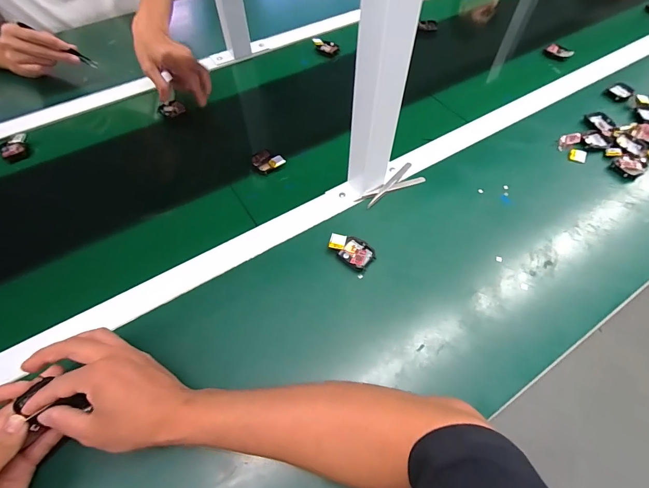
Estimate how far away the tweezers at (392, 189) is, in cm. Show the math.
Edge pixels: (357, 199), (425, 180)
Real size across the view ≈ 10.5 cm
Size in pixels = √((425 - 357)² + (199 - 180)²) = 71 px
Focal length ≈ 340 px
Depth = focal length · real size / size in pixels = 340 · 10.5 / 71 = 50.3 cm
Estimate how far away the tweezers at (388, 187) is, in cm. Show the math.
Edge pixels: (367, 206), (411, 163)
Real size across the view ≈ 9.3 cm
Size in pixels = √((411 - 367)² + (206 - 163)²) = 62 px
Depth = focal length · real size / size in pixels = 340 · 9.3 / 62 = 51.0 cm
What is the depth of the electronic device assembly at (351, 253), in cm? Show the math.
Edge pixels: (332, 233), (370, 264)
Real size across the view ≈ 6.4 cm
Size in pixels = √((370 - 332)² + (264 - 233)²) = 49 px
Depth = focal length · real size / size in pixels = 340 · 6.4 / 49 = 44.4 cm
